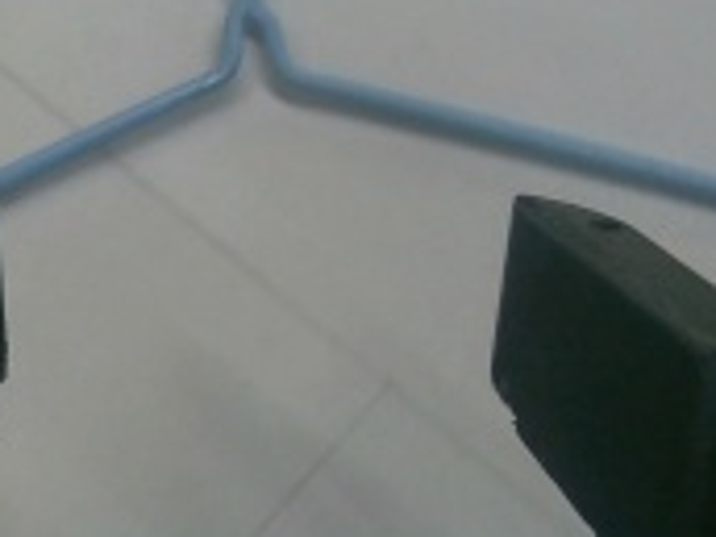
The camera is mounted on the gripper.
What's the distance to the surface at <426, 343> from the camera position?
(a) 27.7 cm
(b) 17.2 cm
b
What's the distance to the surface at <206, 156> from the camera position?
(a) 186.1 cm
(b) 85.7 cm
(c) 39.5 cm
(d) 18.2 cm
d
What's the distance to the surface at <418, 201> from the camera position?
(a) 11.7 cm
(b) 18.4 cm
b
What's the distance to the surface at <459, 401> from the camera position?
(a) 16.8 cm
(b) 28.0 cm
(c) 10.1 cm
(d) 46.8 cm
a
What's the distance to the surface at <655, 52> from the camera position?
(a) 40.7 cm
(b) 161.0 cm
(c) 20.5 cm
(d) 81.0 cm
c
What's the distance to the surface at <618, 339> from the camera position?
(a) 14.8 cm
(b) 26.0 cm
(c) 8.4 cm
c
